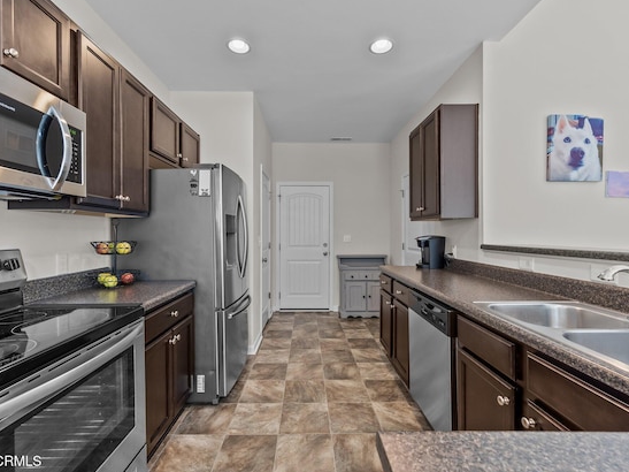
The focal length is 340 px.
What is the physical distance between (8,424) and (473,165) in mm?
3006

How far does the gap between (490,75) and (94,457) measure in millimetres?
3330

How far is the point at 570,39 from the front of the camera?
253 cm

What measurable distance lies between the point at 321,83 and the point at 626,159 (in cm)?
251

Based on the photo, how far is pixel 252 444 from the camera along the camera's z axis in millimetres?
2035

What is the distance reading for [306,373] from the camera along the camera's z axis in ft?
10.1

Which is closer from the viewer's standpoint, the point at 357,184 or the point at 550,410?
the point at 550,410

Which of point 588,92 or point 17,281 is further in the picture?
point 588,92

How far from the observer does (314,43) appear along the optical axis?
103 inches

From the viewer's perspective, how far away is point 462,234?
3046mm

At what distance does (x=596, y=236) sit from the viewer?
2514mm

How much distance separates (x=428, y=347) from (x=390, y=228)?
3462mm

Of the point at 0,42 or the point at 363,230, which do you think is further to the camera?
the point at 363,230

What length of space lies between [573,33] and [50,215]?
3.70 metres

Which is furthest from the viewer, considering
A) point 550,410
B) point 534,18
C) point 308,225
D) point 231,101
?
point 308,225

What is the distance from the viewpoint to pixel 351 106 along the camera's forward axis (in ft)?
12.9

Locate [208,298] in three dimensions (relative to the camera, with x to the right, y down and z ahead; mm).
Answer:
(-757, 448, 2391)

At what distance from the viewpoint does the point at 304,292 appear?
5.46 m

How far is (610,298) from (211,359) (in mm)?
2338

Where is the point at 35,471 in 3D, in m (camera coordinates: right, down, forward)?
(-0.82, 0.69, 0.97)

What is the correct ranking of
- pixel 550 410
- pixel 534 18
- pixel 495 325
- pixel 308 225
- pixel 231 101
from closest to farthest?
pixel 550 410
pixel 495 325
pixel 534 18
pixel 231 101
pixel 308 225

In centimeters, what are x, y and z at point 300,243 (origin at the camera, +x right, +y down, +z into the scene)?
(-23, 12, 546)

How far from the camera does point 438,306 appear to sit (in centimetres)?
197
